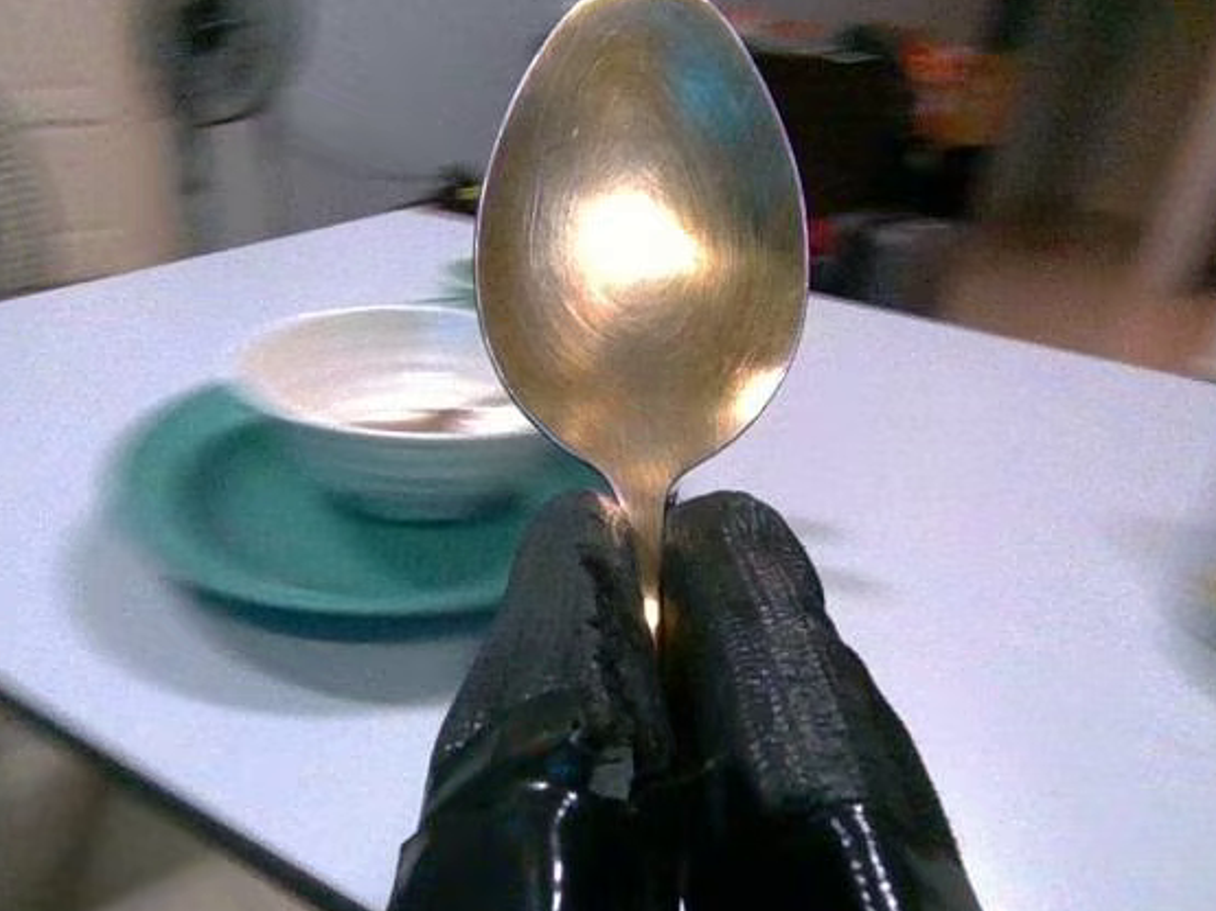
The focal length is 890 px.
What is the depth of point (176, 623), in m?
0.336
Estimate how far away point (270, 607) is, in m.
0.346
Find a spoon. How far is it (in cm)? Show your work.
Position in the image: (638, 217)
Endpoints: (478, 303), (805, 303)
Apparent size = 805 - 478 = 327 px
Real size ≈ 4.2 cm
Depth = focal length · real size / apparent size = 890 · 4.2 / 327 = 11.4 cm
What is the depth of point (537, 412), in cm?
11.2
